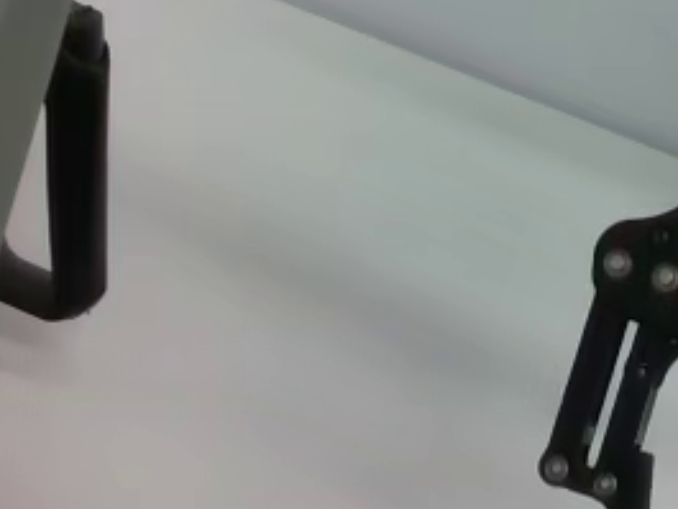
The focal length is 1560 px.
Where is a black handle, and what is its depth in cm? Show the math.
Location: (60, 292)
Endpoints: (38, 318), (109, 75)
Apparent size = sqrt((109 - 38)^2 + (318 - 75)^2) = 253 px
Real size ≈ 7.4 cm
Distance = focal length * real size / apparent size = 1560 * 7.4 / 253 = 45.6 cm
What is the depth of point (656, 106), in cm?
86.9
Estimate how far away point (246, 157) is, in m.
0.652
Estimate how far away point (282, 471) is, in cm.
45.0
